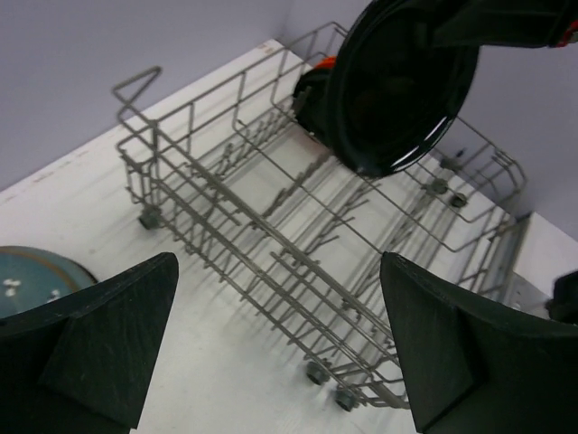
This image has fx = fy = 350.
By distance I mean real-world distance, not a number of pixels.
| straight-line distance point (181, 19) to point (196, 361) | 521 millimeters. |
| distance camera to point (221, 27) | 658 millimeters. |
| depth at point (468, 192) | 769 millimeters. |
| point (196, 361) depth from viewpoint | 462 millimeters. |
